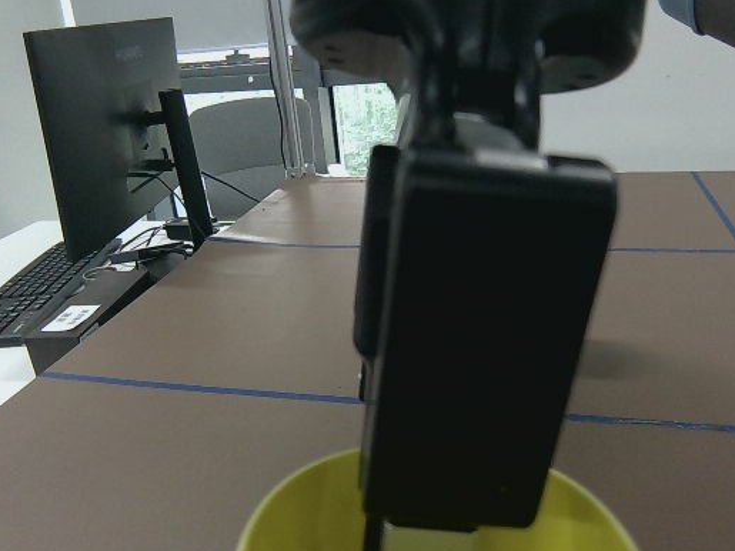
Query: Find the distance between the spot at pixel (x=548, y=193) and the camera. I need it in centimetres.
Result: 11.2 centimetres
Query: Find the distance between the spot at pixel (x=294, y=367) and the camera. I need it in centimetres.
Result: 71.0 centimetres
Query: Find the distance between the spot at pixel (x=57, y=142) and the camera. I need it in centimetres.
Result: 89.7 centimetres
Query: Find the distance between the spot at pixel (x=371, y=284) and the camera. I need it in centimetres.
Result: 14.3 centimetres
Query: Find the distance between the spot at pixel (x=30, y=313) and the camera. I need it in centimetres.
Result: 109.0 centimetres
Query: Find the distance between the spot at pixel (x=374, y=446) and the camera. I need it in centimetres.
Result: 13.2 centimetres
